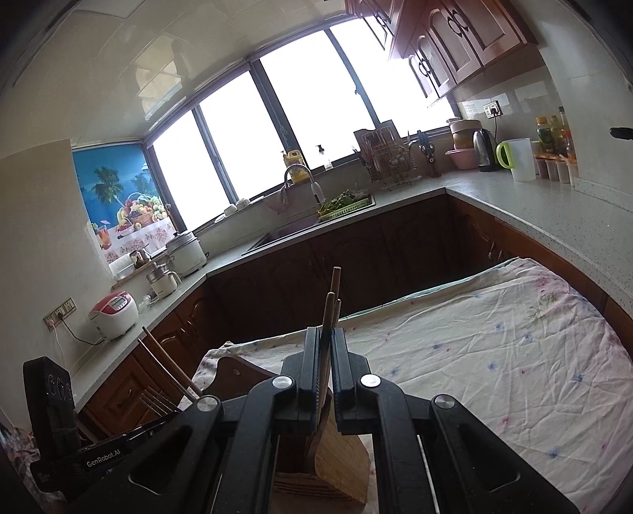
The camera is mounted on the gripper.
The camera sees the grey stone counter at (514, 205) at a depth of 1.7 ft.
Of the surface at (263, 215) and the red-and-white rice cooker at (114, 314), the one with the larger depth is the surface at (263, 215).
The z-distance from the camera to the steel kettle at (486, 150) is 3.0 ft.
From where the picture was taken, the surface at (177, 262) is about 5.3 ft away.
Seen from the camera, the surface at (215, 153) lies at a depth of 6.0 ft.
